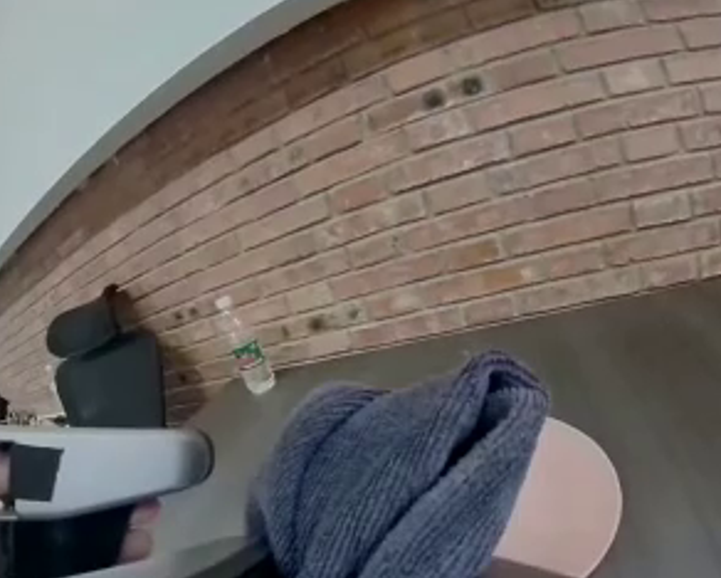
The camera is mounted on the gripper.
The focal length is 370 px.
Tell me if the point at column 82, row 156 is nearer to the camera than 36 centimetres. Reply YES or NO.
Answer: NO
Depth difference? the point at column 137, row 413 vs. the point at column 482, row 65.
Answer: 25.0 centimetres
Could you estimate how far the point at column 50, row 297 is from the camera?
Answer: 112.9 centimetres
